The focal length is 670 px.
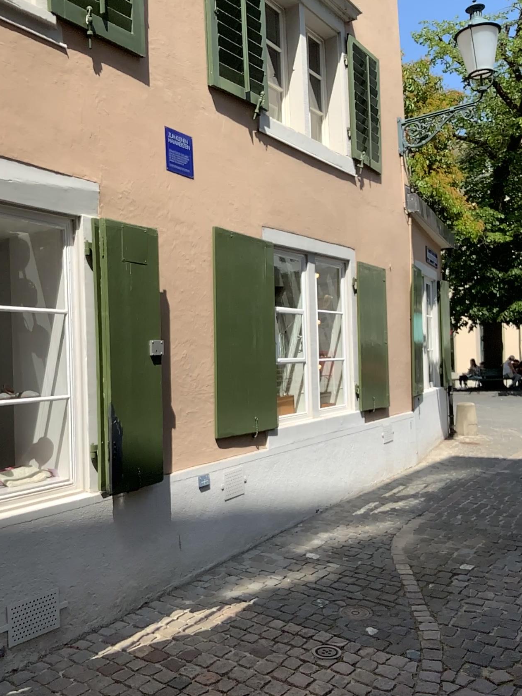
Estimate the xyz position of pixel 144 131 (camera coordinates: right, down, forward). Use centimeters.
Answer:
(-72, -133, 409)

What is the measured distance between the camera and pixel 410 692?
2893 mm

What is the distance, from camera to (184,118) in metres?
4.45

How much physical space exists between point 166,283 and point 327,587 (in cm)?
213

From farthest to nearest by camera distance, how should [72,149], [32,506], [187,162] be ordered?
1. [187,162]
2. [72,149]
3. [32,506]

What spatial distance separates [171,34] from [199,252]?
1.42 meters

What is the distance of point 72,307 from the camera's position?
3.64 meters

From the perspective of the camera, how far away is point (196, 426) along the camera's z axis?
4.45m

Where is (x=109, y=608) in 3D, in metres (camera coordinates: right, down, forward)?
(-0.84, 1.45, 3.69)

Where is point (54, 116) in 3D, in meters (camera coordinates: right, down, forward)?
(-1.09, -1.22, 3.51)

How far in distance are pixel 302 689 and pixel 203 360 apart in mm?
2197

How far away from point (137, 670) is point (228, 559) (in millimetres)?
1522

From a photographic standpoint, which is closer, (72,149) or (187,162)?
(72,149)

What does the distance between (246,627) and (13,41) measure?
323 centimetres

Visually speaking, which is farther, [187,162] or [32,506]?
[187,162]

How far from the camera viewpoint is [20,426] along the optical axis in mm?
3844

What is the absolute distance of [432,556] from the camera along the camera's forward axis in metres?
4.54

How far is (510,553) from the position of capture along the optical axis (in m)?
4.52

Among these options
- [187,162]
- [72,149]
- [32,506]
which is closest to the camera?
[32,506]

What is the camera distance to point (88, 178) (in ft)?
12.1

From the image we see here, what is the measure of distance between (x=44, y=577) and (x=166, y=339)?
1543 millimetres

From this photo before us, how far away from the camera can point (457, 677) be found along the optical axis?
2995 millimetres

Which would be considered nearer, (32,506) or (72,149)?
(32,506)
